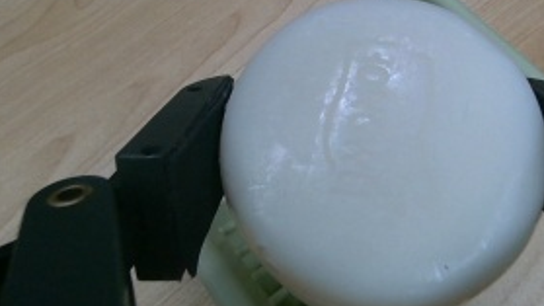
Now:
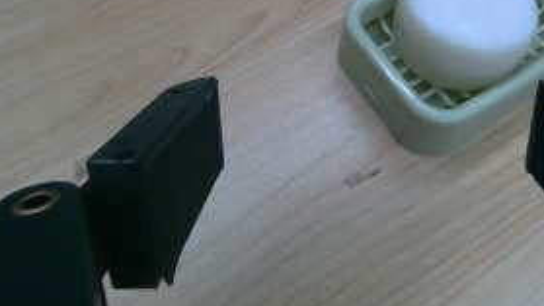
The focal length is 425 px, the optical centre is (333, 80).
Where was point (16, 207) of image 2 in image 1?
on the gripper
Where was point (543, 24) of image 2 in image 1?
hidden
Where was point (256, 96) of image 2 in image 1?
hidden
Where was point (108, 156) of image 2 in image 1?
on the gripper
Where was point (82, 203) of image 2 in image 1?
on the gripper
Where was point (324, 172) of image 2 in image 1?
out of view
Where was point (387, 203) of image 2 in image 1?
out of view
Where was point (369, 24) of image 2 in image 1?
hidden
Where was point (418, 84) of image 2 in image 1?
hidden
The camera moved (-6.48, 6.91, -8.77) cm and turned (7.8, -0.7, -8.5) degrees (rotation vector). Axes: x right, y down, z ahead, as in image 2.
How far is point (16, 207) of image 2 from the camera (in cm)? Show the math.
Same point in image 1: it moves with the camera, so can't triangulate
Depth ≈ 6.1 cm
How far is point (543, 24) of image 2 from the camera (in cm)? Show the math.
Same point in image 1: hidden, so can't triangulate
Depth ≈ 23.7 cm
